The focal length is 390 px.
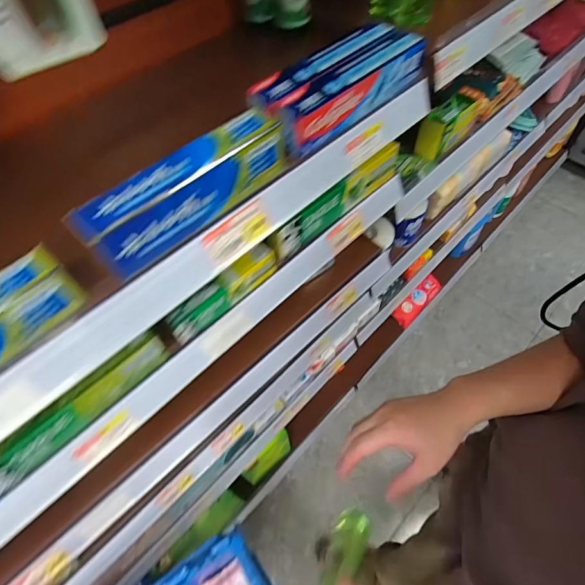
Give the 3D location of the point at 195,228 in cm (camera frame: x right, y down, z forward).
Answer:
(-8.6, -5.7, 34.2)

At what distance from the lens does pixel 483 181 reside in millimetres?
1105

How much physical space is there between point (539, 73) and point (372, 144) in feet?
2.371

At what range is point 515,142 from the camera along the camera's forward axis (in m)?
1.152

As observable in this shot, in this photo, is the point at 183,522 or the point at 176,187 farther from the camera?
the point at 183,522

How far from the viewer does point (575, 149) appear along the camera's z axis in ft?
7.196

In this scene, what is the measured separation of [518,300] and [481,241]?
32.3 centimetres

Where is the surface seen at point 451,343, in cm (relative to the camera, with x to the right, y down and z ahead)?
(73.6, 23.5, 178.9)

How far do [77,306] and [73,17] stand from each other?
20.7 cm

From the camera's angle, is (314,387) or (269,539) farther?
(269,539)

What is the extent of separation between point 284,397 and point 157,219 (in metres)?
0.784

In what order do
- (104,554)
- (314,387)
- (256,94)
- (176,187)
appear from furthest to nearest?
(314,387) → (104,554) → (256,94) → (176,187)

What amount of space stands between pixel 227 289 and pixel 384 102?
0.926ft

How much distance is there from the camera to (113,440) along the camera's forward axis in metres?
0.428

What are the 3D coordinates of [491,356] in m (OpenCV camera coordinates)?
(0.829, 0.264, 1.604)

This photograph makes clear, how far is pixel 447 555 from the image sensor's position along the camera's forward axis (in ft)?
1.754

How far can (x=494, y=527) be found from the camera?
0.441 m

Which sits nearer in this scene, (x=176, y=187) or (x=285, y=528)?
(x=176, y=187)

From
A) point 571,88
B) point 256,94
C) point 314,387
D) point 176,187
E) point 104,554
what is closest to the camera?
point 176,187

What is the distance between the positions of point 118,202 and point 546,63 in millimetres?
1026

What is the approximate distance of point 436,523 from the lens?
63.7 cm

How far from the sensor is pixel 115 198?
11.89 inches

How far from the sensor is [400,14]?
1.684 ft
